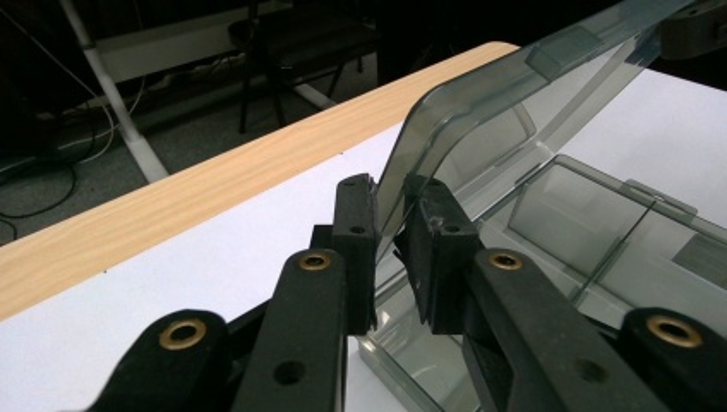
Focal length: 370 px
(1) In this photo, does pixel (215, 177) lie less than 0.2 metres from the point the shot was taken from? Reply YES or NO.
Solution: NO
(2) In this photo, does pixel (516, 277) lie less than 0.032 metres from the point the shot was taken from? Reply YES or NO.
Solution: NO
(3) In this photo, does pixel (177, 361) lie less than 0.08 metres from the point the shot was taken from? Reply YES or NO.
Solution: YES
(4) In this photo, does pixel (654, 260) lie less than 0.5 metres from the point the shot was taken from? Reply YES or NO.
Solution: YES
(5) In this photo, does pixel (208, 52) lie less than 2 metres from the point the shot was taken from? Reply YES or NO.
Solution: YES
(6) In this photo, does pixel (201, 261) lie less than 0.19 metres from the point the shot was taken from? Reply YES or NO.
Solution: NO
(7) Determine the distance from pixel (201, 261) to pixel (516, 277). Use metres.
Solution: Around 0.228 metres, point to point.
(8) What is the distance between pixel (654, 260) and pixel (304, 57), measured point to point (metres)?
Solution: approx 1.013 metres
